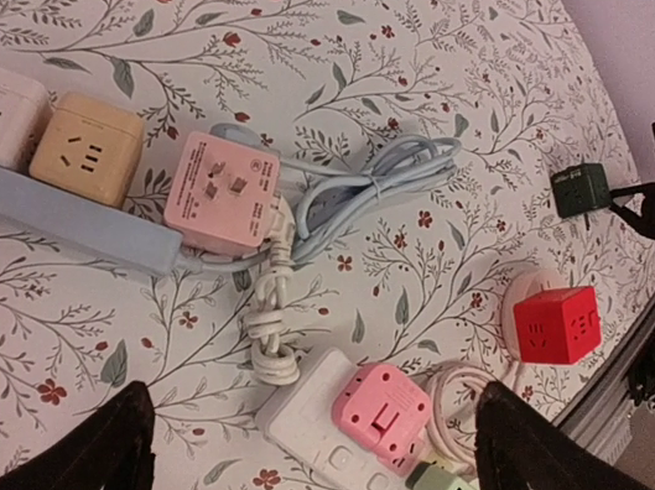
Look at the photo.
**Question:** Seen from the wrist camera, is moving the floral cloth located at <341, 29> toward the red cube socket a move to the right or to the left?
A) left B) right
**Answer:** B

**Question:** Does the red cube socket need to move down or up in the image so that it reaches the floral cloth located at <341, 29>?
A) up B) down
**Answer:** A

